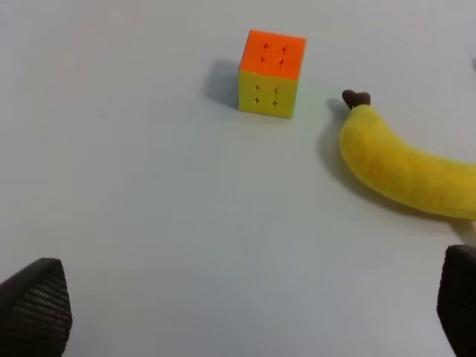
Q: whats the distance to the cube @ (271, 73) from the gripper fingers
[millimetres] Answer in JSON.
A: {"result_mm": 313}
